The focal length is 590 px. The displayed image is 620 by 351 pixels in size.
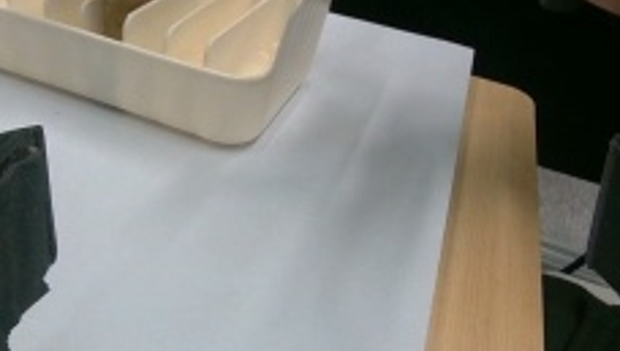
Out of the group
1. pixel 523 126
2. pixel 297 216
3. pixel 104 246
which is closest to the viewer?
pixel 104 246

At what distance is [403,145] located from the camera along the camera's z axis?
0.38 meters

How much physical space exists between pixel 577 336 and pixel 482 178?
10.9 centimetres

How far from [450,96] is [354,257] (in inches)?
8.39

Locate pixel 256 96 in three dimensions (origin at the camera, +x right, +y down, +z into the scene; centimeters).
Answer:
(-2.9, -4.3, 31.4)

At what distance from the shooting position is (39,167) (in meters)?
0.09

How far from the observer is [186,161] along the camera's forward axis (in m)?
0.32

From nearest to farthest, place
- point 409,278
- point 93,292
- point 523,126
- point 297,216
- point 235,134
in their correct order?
point 93,292, point 409,278, point 297,216, point 235,134, point 523,126

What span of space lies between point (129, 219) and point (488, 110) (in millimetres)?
319

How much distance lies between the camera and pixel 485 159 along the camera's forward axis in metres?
0.42

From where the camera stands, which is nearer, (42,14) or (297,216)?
(297,216)

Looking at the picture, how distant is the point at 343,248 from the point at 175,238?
3.18 inches

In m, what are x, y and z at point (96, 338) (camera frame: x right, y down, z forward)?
(-0.081, 0.062, 0.221)

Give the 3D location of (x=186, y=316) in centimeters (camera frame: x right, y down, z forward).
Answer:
(-5.0, 5.7, 23.8)

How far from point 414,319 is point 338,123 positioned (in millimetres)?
160

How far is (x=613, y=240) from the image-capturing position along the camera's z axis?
89 mm

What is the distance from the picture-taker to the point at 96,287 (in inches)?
9.44

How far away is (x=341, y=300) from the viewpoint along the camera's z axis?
0.26 metres

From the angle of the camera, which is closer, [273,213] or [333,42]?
[273,213]

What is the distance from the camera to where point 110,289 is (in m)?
0.24

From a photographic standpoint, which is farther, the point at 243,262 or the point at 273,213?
the point at 273,213

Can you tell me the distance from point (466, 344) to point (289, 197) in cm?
11.0

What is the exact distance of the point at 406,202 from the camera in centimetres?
33.1
